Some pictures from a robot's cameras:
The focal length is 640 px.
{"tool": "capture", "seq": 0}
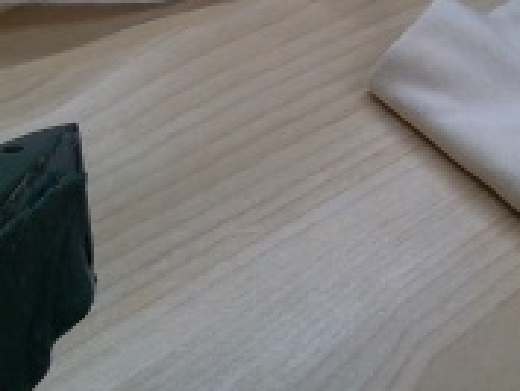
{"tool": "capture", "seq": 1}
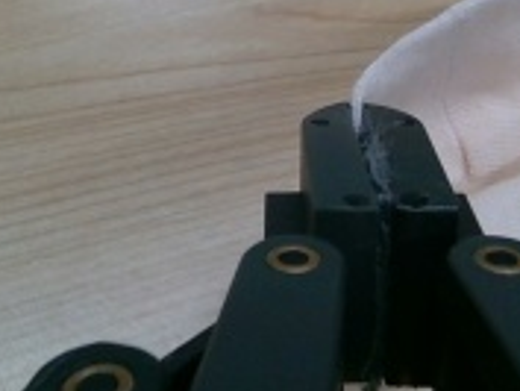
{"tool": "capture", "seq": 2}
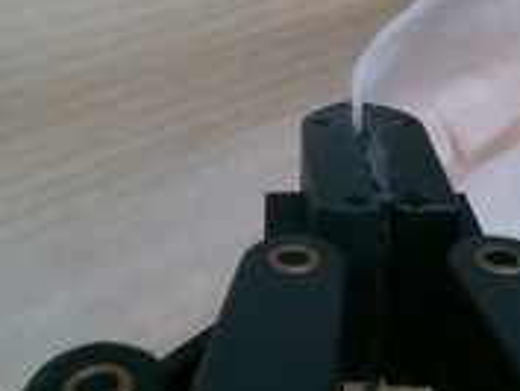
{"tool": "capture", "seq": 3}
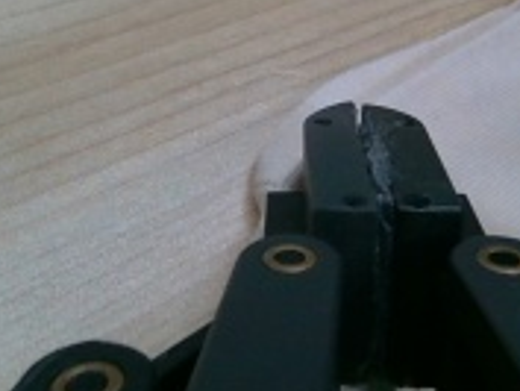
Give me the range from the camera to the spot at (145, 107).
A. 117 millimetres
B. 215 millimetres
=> A
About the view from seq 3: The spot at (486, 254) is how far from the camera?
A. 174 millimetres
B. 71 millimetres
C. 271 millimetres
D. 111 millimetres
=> B
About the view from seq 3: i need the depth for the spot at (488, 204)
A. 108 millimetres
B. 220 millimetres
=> A
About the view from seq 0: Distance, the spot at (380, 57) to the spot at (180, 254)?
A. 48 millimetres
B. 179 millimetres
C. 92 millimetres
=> C
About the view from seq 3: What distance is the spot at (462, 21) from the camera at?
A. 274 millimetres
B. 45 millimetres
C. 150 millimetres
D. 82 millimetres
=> C
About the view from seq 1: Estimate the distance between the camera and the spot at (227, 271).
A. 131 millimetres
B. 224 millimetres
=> A
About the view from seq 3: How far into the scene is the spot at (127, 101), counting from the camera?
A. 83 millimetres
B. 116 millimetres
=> B
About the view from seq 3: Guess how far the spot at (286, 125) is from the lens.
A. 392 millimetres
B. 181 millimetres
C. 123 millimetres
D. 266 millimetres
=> C
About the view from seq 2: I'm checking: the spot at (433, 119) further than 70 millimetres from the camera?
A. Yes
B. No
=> A
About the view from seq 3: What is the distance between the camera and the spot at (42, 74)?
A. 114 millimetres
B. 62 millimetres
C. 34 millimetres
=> A
